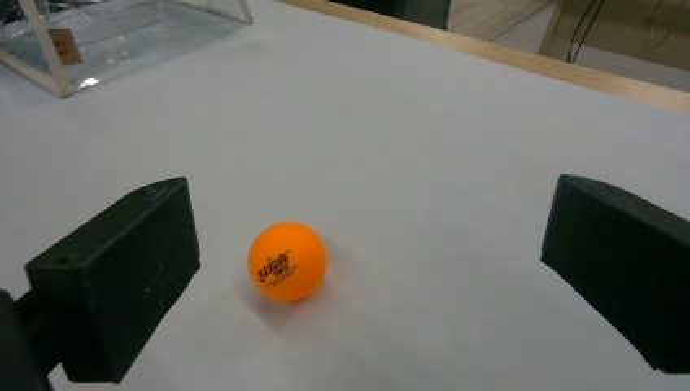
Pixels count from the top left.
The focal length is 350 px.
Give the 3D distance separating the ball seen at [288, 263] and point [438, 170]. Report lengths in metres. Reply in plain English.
The distance is about 0.147 meters.
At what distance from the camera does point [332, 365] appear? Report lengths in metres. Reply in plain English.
Roughly 0.164 meters.
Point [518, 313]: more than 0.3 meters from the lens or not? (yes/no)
no
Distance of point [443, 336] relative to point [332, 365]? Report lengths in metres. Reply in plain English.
It's about 0.056 meters.
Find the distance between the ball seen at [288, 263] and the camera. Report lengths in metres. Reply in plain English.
Roughly 0.163 meters from the viewpoint.
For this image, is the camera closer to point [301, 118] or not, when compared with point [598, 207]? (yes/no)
no
